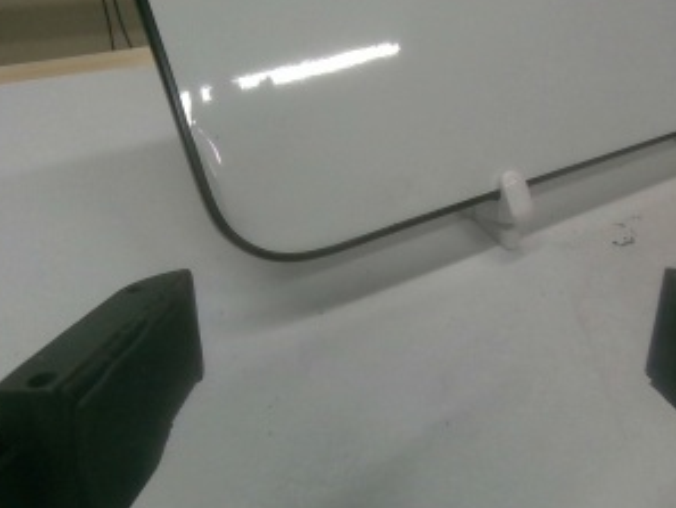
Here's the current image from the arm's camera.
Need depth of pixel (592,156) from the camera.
229 millimeters
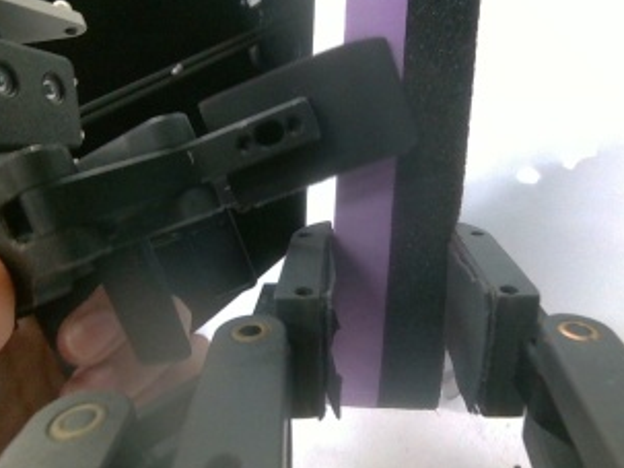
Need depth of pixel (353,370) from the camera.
100 millimeters
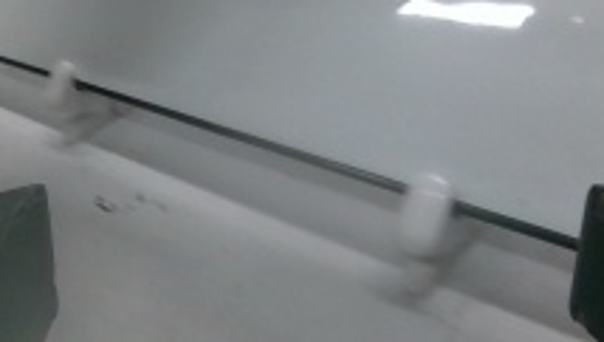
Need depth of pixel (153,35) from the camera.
233 millimeters
